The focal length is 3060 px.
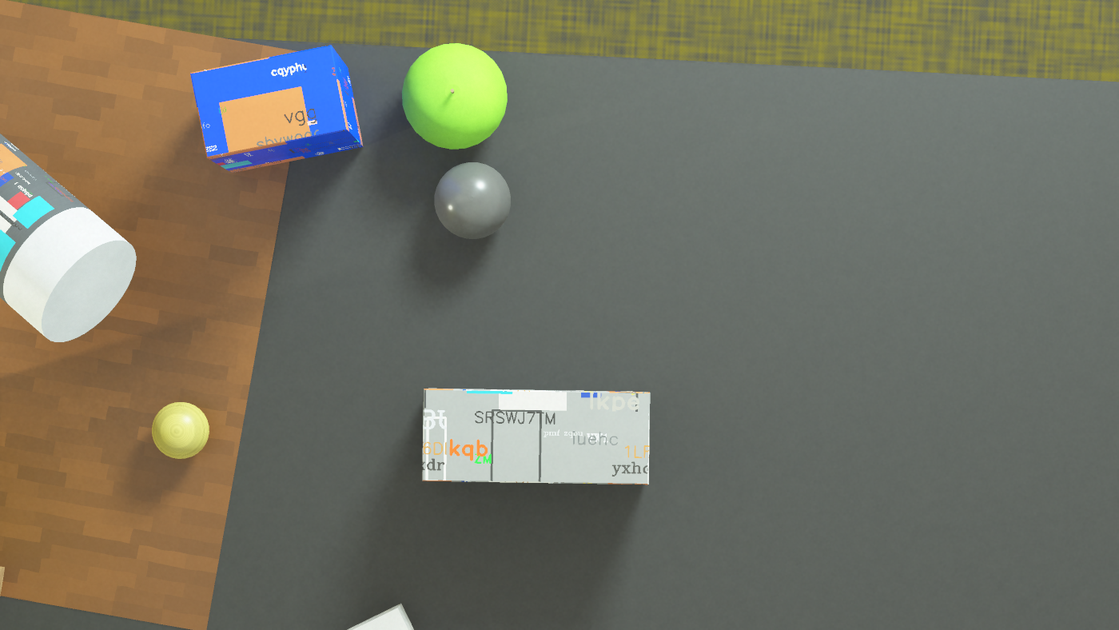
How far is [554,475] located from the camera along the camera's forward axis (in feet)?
7.302

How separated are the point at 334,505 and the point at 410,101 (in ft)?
1.029

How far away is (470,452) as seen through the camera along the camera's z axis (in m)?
2.226

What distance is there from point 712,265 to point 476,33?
2.699ft

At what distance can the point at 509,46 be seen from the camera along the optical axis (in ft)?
10.118

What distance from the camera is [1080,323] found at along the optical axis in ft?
7.620

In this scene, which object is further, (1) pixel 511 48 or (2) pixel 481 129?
(1) pixel 511 48

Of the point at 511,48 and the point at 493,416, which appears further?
the point at 511,48

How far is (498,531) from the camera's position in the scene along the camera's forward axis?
232.2 centimetres

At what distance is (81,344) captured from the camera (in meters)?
2.326

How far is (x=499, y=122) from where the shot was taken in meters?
2.286

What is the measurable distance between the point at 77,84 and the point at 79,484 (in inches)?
11.99

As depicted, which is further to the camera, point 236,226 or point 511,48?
point 511,48

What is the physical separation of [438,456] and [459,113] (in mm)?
254

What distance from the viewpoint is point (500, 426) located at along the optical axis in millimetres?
2226

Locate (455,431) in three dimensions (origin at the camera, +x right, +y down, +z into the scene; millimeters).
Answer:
(-76, 85, 2227)

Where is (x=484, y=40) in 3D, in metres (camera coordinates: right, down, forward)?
(-0.075, -0.277, 3.084)

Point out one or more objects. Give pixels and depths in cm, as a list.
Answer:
- ball (472, 200): 226.9 cm
